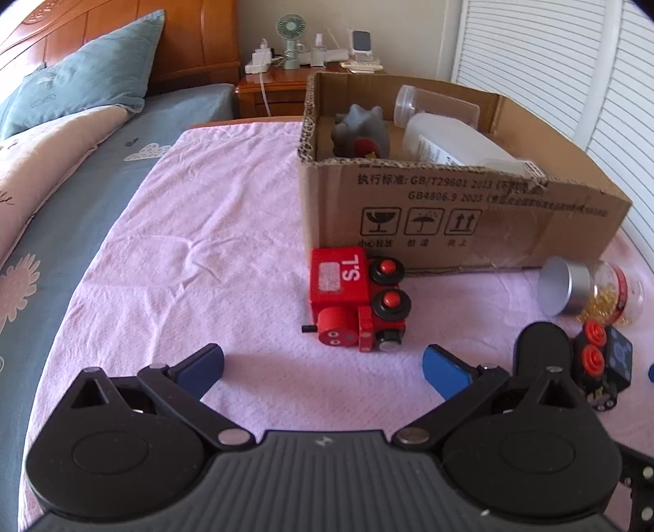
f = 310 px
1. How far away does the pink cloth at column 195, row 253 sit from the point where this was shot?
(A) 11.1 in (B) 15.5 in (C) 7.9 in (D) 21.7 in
(C)
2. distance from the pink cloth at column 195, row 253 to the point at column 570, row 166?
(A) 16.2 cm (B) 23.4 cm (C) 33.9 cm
(C)
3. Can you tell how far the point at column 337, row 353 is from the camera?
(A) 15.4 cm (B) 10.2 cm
(A)
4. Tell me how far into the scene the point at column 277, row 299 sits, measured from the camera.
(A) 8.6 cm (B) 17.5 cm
(B)
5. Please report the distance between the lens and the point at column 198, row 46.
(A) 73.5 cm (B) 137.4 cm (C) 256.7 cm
(A)
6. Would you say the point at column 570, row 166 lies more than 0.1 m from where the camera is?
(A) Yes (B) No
(A)
